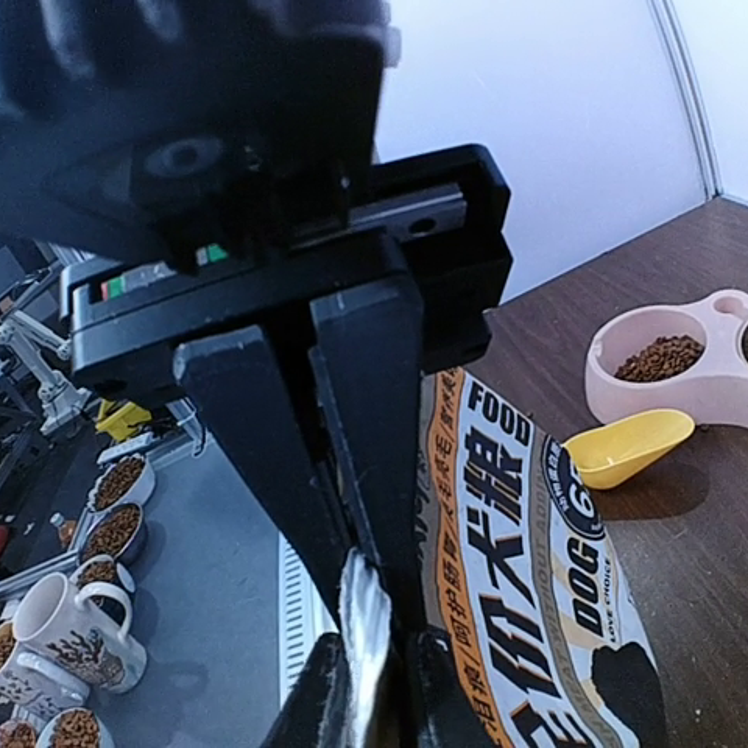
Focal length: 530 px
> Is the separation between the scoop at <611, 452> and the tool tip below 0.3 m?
No
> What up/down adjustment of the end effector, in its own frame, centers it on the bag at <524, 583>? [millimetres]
72 mm down
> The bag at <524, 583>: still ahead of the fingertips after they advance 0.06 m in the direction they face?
Yes
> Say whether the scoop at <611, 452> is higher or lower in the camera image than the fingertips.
Higher
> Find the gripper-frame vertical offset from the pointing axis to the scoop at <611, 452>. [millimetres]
151 mm down
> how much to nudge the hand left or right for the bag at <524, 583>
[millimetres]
62 mm right
